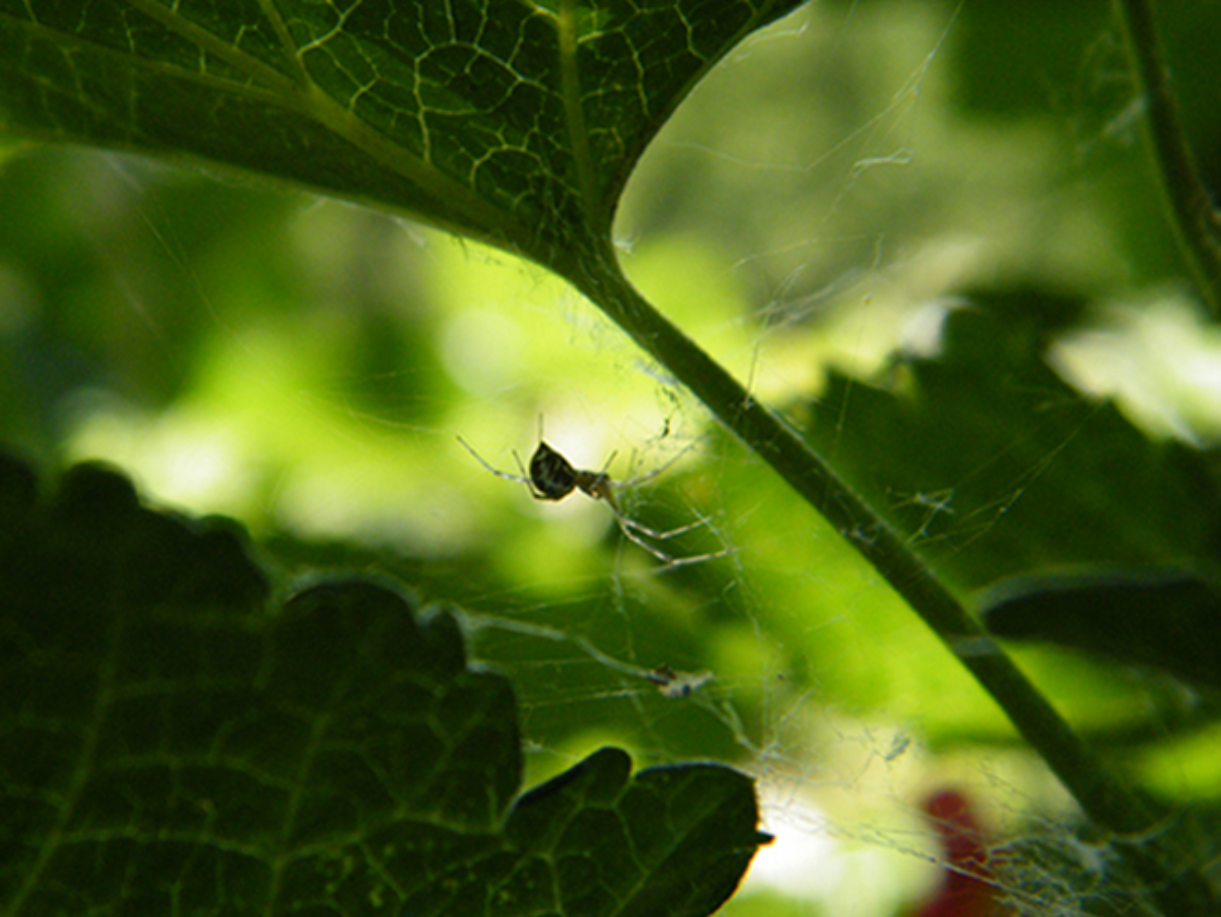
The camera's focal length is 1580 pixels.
How long does the spider at (596, 488) measure from end to end?
Approximately 0.6 inches.

Tell me how far into the scene the spider at (596, 488) sits, measured from the camera.
Depth: 3.1 inches.

